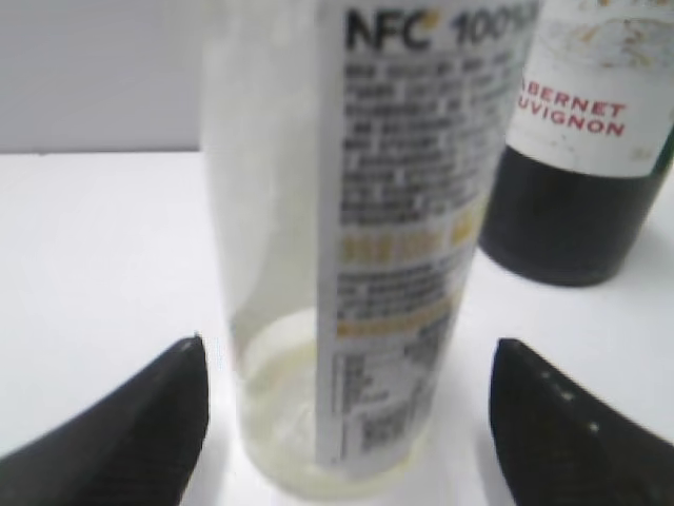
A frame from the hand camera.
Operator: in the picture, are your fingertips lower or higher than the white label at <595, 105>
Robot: lower
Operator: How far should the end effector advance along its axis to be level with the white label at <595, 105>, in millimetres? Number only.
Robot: 56
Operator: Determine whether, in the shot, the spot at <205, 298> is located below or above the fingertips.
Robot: above
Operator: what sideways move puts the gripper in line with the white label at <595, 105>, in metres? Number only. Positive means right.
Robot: +0.072
